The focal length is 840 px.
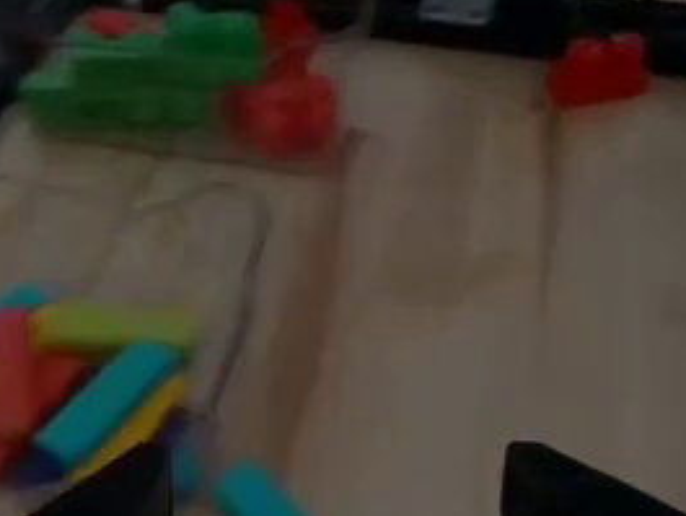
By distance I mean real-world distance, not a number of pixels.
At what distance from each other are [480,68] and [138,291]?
0.325 m

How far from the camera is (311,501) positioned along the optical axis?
395mm

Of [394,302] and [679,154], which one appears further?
[679,154]

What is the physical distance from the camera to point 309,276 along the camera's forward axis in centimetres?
50.2

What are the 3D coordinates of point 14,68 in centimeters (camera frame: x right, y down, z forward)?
(-23.3, -13.3, 58.9)

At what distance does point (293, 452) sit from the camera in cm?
41.4

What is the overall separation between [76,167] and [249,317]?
18.2 centimetres

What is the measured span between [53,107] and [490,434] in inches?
14.29

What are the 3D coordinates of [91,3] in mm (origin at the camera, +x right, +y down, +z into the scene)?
(-210, -210, 703)

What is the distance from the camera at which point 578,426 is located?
1.422ft

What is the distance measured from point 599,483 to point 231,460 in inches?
13.21

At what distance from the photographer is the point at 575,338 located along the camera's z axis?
475mm

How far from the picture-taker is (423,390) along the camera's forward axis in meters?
0.445

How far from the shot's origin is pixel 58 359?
0.424 m

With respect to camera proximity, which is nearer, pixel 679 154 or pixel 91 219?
pixel 91 219

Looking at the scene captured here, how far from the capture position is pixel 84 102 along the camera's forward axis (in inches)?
22.41

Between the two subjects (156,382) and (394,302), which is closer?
(156,382)

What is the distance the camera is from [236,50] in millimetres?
560

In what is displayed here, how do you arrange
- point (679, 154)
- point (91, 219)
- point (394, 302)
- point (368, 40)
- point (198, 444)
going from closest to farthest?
point (198, 444) → point (394, 302) → point (91, 219) → point (679, 154) → point (368, 40)

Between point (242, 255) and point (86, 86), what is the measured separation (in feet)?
0.539

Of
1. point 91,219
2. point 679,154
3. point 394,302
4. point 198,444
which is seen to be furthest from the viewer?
point 679,154

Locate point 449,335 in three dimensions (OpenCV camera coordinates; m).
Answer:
(0.058, 0.044, 0.473)

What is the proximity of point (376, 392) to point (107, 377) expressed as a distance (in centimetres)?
14.0
